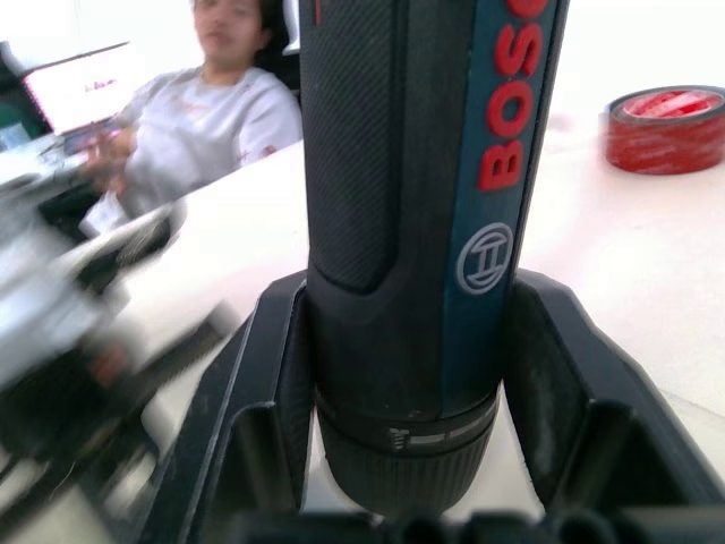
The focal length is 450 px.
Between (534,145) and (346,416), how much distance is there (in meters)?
0.055

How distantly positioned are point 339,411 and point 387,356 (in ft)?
0.059

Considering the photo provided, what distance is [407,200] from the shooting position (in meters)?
0.061

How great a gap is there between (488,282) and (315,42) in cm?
4.3

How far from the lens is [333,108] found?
0.204 ft

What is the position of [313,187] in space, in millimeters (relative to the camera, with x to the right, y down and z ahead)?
(-7, -12, 69)

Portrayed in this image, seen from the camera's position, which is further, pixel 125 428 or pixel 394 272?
pixel 125 428

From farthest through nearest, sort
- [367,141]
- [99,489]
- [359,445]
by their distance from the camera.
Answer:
[99,489] > [359,445] > [367,141]

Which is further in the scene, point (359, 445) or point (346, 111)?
point (359, 445)

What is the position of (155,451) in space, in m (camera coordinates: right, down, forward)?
(-0.075, 0.068, 0.163)

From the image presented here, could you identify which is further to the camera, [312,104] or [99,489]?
[99,489]

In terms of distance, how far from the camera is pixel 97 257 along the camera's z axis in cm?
16.4

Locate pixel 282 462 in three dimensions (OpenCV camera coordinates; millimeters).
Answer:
(-11, 27, 62)

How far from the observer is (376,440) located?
0.080 m

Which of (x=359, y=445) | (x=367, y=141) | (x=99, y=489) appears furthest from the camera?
(x=99, y=489)

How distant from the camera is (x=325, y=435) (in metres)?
0.090

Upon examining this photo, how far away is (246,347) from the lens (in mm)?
67

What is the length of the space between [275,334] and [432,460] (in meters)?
0.038

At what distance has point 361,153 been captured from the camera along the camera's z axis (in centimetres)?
6.1

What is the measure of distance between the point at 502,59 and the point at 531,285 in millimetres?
38

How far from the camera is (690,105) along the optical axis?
16.00 inches

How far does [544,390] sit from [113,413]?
15.2cm

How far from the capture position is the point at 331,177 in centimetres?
6.5
